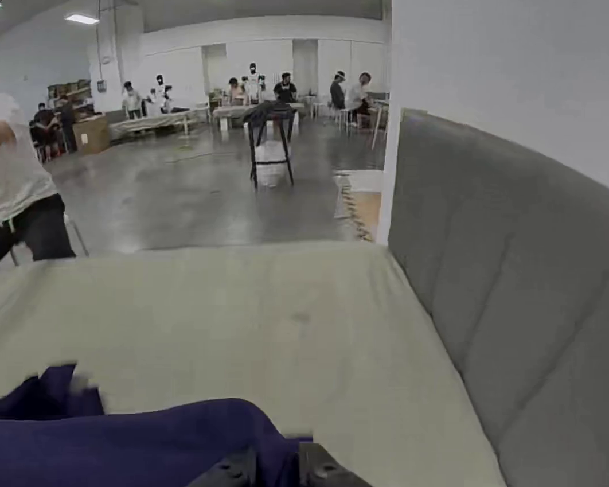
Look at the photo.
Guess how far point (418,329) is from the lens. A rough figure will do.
24 inches.
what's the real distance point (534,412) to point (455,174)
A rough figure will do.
15 inches.
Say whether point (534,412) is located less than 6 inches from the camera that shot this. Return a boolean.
False
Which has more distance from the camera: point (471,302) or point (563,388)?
Point (471,302).
